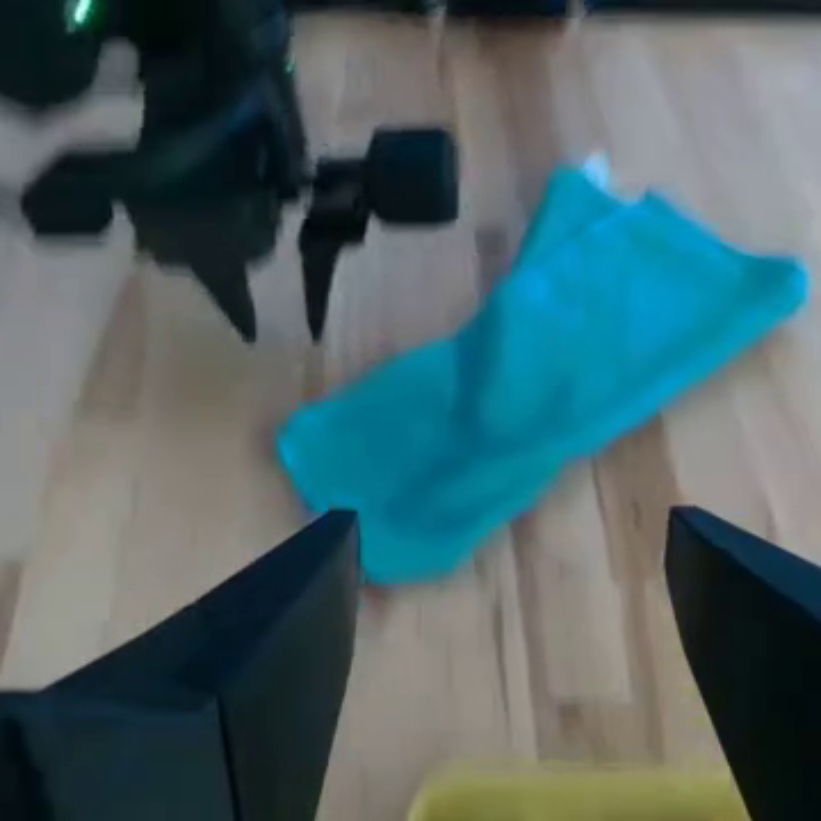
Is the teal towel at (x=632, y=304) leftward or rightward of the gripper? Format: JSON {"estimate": "right"}
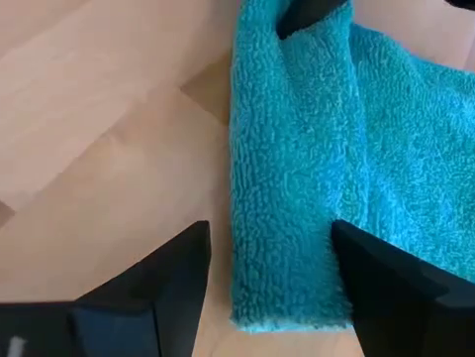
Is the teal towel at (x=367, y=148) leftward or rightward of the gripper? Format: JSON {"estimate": "right"}
